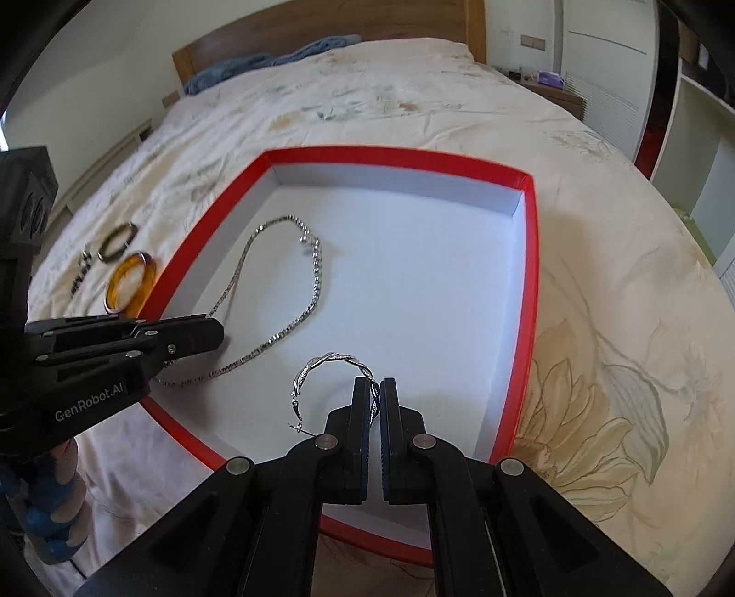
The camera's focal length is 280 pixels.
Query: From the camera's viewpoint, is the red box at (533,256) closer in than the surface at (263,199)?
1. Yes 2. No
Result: 1.
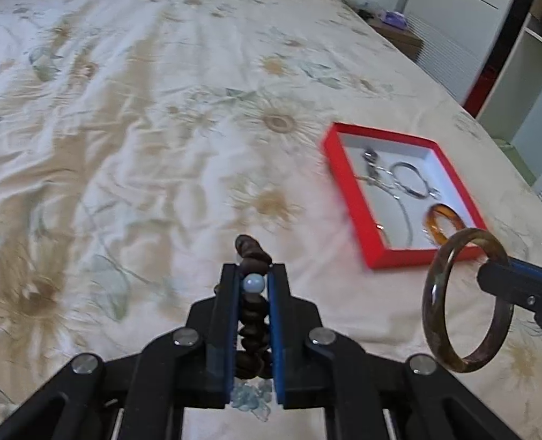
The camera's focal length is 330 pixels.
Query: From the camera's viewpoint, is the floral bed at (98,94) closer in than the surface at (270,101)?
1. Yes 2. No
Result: 1.
